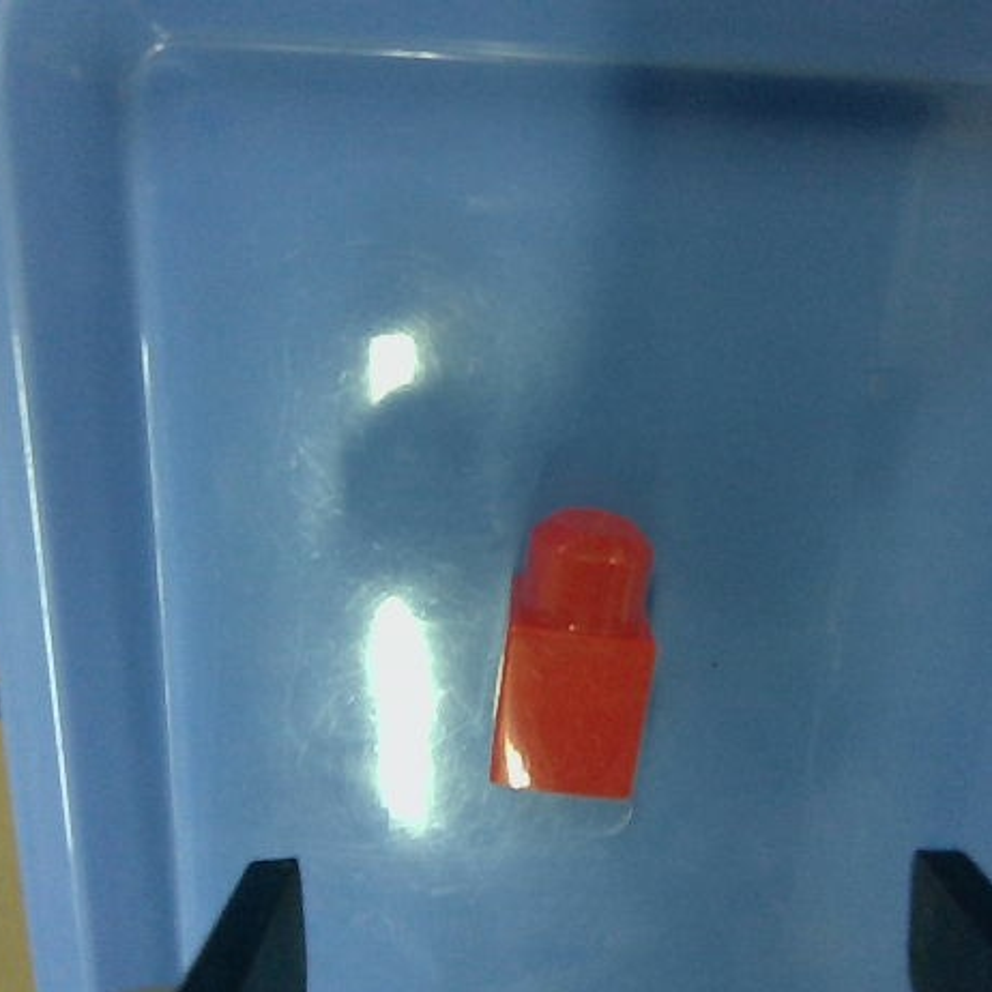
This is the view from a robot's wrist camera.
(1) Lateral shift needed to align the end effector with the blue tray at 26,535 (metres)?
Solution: 0.113 metres left
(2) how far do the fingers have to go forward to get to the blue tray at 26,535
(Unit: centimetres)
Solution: 4.5 centimetres
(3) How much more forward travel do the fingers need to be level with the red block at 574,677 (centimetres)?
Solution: 4.7 centimetres
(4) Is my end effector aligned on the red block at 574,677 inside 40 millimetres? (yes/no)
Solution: Yes
